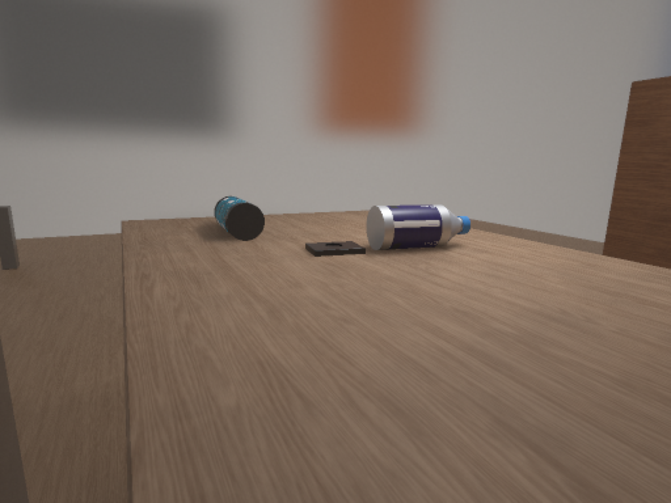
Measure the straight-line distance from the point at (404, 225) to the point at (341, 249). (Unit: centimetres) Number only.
9.8
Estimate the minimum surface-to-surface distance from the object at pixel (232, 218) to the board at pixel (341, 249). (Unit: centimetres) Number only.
9.8
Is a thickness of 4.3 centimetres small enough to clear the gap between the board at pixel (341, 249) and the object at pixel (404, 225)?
no
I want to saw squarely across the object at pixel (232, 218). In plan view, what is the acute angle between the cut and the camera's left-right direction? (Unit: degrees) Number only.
25
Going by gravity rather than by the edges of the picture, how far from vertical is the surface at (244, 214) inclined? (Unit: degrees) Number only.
0
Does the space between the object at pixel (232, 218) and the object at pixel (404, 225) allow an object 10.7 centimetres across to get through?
yes
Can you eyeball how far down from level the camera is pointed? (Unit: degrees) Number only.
13
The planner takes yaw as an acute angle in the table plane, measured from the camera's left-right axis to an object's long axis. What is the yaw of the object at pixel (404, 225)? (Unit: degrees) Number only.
19
